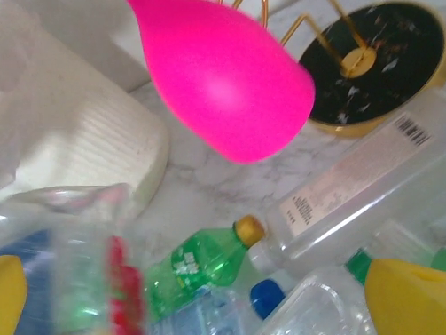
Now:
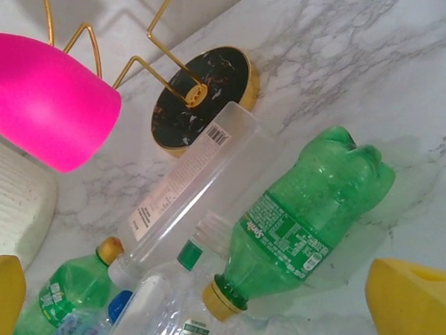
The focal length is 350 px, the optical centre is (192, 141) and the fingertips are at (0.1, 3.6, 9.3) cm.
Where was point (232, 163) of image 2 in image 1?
[430, 168]
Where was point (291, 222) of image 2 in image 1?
out of view
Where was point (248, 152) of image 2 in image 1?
out of view
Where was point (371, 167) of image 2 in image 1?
out of view
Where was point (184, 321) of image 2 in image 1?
out of view
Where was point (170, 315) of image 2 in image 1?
out of view
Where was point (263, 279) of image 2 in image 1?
out of view
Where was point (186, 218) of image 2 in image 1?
[357, 221]
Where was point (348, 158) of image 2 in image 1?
out of view
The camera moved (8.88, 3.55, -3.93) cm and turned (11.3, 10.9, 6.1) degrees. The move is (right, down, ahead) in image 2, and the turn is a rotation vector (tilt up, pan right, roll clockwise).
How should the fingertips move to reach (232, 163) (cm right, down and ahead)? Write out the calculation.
In image 1: (430, 168)
Lens distortion: small
Corrected for the turn = (430, 168) rotated by (-11.3, -10.9, -6.1) degrees = (352, 212)
Shift in x = 352 - 232 = 120 px
Pixels from centre = 352 - 192 = 160 px
Depth = (focal length * move right - pixels from centre * move ahead) / shift = (350 * 8.88 - 160 * (-3.93)) / 120 = (3108 - (-628.8)) / 120 = 3736.8 / 120 = 31.1 cm
Right of the camera = (x - centre x) * depth / focal length = (232 - 192) * 31.1 / 350 = 3.6 cm
Down from the camera = (y - centre y) * depth / focal length = (163 - 141) * 31.1 / 350 = 2.0 cm
Offset = (right, down, depth) - fingertips = (3.6, 2.0, 31.1) - (0.1, 3.6, 9.3) = (3.5, -1.6, 21.8) cm
Between the fingers? no
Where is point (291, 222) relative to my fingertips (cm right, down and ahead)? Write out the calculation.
In image 1: out of view, so can't triangulate
Depth by eye ≈ 22.5 cm
Right of the camera = (x - centre x) * depth / focal length = (291 - 192) * 22.5 / 350 = 6.4 cm
Down from the camera = (y - centre y) * depth / focal length = (222 - 141) * 22.5 / 350 = 5.2 cm
Offset = (right, down, depth) - fingertips = (6.4, 5.2, 22.5) - (0.1, 3.6, 9.3) = (6.3, 1.6, 13.2) cm
Between the fingers? no
